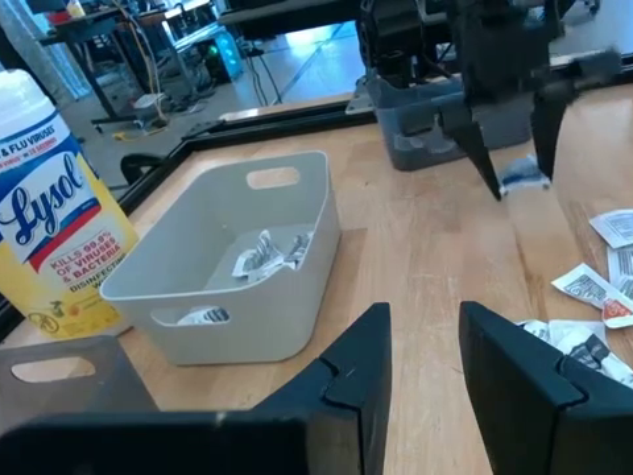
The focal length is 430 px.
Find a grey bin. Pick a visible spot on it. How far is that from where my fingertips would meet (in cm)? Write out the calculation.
Where the fingertips would meet: at (421, 316), depth ≈ 11.0 cm
Grey bin: at (172, 279), depth ≈ 36.4 cm
Forward = object depth - fingertip depth = 36.4 - 11.0 = 25.4 cm
Right of the fingertips ≈ -19.0 cm
Down from the fingertips ≈ 1.3 cm
Straight-line distance = √(forward² + right² + down²) = √(25.4² + (-19.0)² + 1.3²) = 31.7 cm
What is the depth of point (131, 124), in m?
3.900
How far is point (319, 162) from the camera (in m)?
0.409
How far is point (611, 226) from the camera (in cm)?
35.7
